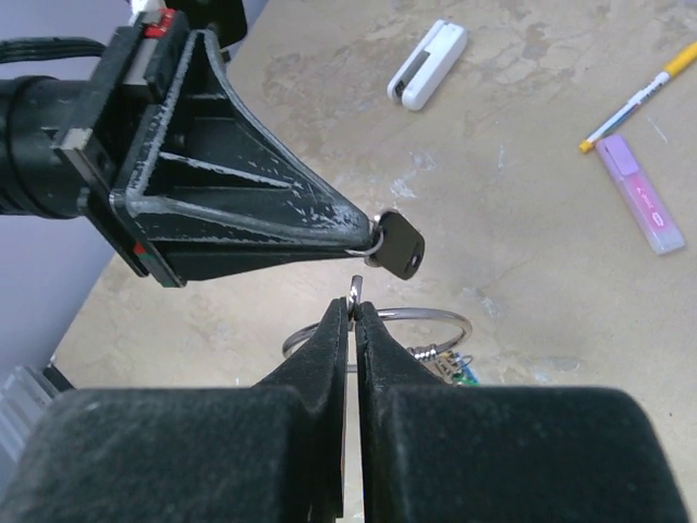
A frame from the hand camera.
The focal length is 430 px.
larger camera distance the small white block or the pink highlighter: the small white block
lens-to-pen distance: 39.6 cm
the small white block_width: 4.5 cm
the small white block max extent: 10.5 cm
the pink highlighter at x=643, y=196 ↔ the pen at x=636, y=98 distance: 10.1 cm
